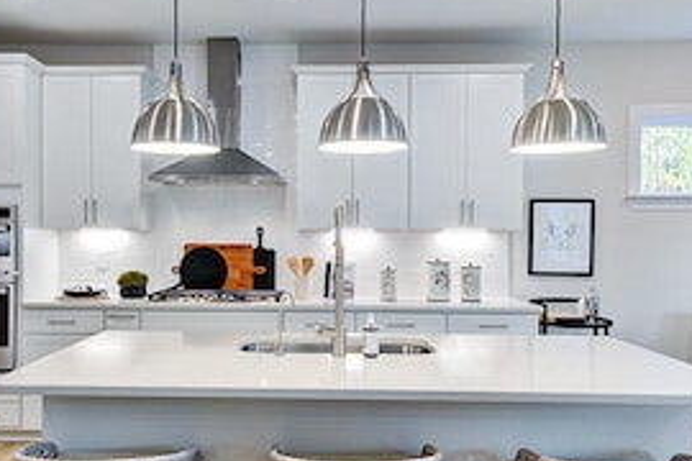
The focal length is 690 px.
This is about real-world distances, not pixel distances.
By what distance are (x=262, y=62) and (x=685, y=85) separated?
9.98ft

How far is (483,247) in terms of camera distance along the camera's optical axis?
512 cm

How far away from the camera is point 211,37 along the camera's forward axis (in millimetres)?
4897

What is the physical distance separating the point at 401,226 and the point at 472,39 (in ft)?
4.78

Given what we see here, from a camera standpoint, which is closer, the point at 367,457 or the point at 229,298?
the point at 367,457

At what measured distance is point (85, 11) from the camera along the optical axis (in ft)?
14.2

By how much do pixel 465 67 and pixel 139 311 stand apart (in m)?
2.74

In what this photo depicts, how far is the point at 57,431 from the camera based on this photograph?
222 centimetres

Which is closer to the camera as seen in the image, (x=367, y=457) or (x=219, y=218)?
(x=367, y=457)

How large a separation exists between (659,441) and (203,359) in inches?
60.0

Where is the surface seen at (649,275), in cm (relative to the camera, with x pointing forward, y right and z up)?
(514, 215, -33)

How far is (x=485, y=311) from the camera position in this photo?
457 cm

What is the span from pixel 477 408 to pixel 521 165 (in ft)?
9.64

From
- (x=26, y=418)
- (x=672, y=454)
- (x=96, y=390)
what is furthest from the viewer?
(x=26, y=418)

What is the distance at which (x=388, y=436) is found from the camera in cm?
229

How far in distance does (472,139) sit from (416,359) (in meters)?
2.70

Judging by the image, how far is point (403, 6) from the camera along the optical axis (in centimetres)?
433

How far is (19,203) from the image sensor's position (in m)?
4.44

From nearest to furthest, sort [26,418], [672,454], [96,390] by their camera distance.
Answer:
[96,390] < [672,454] < [26,418]

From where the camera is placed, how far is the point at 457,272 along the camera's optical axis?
16.7 feet

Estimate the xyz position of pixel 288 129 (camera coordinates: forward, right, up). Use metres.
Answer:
(5.06, -0.44, 0.74)

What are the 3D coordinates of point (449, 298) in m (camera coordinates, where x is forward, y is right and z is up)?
(4.97, 0.71, -0.49)
